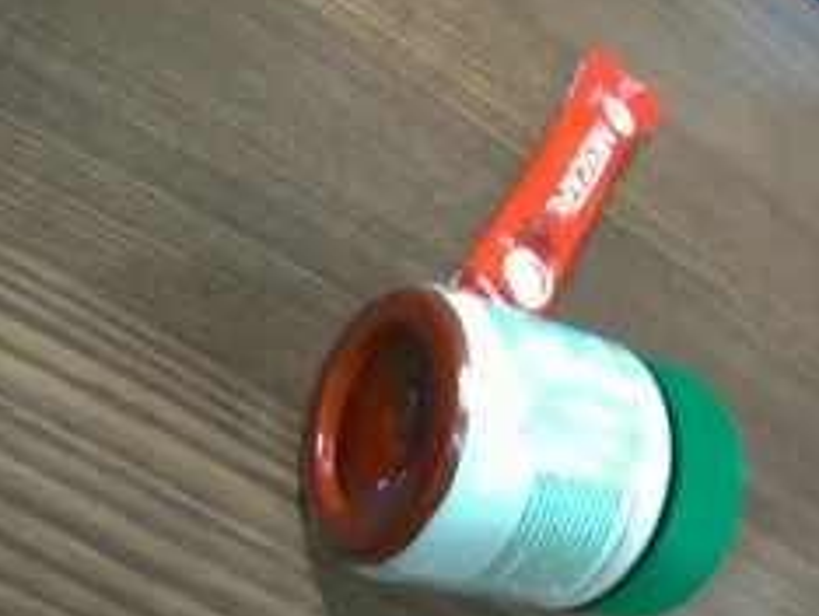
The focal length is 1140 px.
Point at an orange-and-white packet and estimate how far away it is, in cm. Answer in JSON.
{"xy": [537, 236], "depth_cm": 33.4}
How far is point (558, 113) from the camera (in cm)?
37.4
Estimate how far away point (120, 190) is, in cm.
27.4
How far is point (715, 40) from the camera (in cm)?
44.3
